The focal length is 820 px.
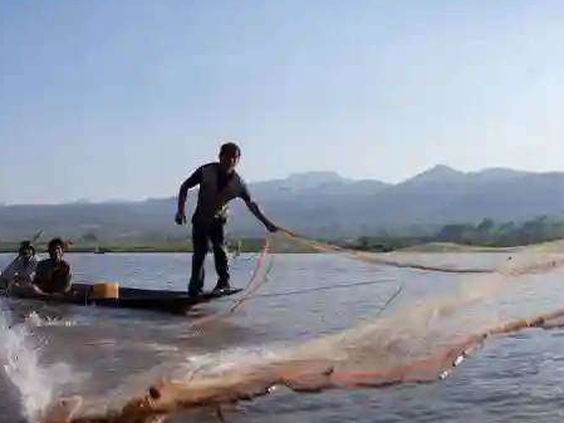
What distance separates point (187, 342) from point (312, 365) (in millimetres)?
4404

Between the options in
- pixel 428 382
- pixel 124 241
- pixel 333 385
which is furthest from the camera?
pixel 124 241

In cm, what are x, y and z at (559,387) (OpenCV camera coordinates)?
(288, 183, 851)

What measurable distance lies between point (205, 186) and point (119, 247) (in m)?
48.7

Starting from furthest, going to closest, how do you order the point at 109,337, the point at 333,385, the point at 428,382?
the point at 109,337, the point at 428,382, the point at 333,385

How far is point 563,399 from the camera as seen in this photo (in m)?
7.93

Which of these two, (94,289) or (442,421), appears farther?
(94,289)

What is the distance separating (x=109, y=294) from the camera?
12803mm

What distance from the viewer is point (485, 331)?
737 centimetres

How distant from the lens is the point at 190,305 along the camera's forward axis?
38.3 ft

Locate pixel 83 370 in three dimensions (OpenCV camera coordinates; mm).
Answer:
(-2112, 1698, 8628)

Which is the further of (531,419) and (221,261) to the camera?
(221,261)

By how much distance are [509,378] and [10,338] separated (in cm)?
599

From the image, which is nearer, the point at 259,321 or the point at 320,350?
the point at 320,350

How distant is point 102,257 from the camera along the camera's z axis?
162 feet

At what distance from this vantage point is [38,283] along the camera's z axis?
14.0 m

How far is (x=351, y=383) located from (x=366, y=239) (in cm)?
922

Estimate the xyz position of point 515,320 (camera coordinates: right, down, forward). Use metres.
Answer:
(2.31, 1.08, 8.14)

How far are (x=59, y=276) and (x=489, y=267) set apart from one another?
7.70 m

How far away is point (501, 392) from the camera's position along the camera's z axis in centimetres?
820

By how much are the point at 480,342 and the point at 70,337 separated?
6225 millimetres

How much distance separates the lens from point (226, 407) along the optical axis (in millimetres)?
7327

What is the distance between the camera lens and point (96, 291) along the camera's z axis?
12.8 meters
